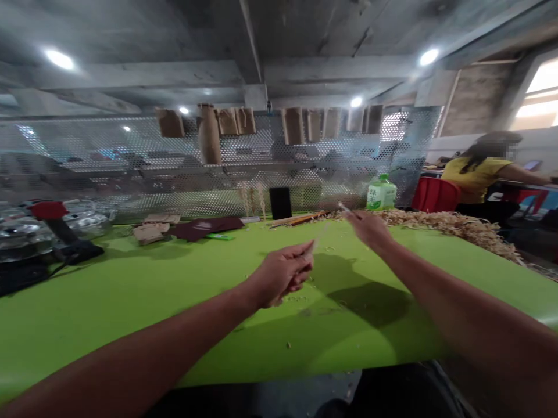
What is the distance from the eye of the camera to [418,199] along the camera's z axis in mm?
1703

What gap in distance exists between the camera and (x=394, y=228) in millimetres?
613

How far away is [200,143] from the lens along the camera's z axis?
0.608 metres

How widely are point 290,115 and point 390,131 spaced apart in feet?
1.279

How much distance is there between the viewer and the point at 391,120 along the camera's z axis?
66.4cm

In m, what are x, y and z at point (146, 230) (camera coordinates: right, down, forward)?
(-0.463, 0.101, 0.670)

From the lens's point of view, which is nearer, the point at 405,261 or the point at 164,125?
the point at 405,261

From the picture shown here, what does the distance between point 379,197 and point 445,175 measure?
1326 mm

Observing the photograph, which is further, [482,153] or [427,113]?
[482,153]

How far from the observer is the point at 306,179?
1546 mm

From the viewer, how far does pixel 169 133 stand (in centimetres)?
61.3

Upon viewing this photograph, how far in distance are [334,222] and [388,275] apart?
1.091 feet

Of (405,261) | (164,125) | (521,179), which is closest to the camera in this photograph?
(405,261)

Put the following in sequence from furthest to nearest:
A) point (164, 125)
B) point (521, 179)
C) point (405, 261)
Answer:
point (521, 179)
point (164, 125)
point (405, 261)

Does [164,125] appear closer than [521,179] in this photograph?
Yes

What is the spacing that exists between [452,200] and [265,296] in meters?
1.754

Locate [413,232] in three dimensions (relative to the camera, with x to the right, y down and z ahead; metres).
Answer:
(0.434, 0.100, 0.570)

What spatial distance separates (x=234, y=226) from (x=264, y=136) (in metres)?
5.655

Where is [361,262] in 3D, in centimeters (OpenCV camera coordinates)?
(20.0, 17.2, 43.4)

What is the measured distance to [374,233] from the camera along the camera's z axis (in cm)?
36.6

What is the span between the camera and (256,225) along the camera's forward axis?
708mm

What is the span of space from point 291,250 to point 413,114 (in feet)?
2.625

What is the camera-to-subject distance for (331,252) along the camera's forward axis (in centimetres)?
48.7
